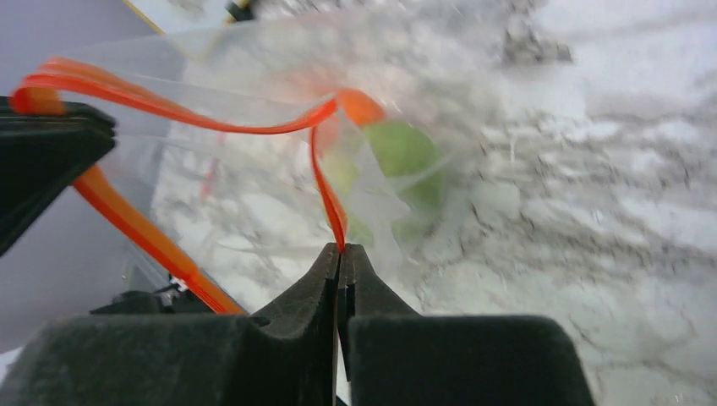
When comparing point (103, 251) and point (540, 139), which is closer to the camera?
point (540, 139)

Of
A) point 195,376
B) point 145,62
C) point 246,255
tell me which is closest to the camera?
point 195,376

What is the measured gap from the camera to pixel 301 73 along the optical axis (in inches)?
17.14

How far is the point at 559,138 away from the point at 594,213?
62mm

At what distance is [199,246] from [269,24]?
0.33 m

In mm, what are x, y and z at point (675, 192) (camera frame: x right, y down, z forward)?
(206, -9, 237)

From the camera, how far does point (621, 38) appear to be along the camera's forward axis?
0.26 metres

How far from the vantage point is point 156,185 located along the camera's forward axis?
2.055 feet

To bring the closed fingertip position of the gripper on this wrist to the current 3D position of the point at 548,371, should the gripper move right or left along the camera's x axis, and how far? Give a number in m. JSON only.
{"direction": "right", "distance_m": 0.023}

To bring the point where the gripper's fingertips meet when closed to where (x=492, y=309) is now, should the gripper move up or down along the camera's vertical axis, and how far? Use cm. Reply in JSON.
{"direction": "down", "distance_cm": 6.8}

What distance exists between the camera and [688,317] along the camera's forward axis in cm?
23.2

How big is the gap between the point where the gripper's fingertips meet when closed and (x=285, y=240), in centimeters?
30.6

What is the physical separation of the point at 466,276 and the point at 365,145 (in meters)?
0.15

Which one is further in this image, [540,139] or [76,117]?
[540,139]

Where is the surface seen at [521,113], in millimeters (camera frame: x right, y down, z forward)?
(129, -74, 293)

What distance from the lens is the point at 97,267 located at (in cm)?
65.2

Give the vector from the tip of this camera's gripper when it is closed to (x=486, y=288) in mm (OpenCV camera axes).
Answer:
(111, 50, 156)

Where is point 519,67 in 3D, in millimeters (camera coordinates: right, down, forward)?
(128, -112, 295)

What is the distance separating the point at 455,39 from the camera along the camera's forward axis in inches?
12.86

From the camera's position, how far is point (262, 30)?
1.569 ft

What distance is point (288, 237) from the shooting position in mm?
439

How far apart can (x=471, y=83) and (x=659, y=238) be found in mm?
181

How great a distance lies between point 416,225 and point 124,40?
1.704 feet

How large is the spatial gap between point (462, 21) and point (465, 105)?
0.08 m

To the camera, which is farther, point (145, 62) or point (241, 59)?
point (145, 62)

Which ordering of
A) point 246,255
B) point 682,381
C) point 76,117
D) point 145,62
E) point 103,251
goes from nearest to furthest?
point 76,117
point 682,381
point 246,255
point 145,62
point 103,251

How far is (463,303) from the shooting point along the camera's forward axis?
1.036 ft
